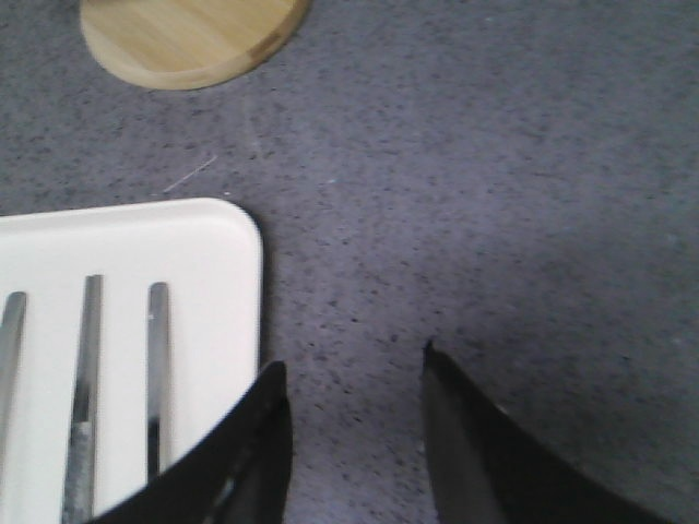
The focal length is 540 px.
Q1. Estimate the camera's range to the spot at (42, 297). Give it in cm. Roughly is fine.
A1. Maybe 29 cm.

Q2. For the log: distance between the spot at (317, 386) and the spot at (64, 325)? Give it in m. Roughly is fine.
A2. Around 0.14 m, point to point.

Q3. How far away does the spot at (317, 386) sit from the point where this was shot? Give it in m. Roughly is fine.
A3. Roughly 0.26 m.

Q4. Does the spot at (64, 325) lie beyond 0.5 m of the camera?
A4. no

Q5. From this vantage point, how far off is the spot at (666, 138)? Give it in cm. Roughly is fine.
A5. About 29 cm.

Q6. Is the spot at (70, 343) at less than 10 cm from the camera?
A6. no

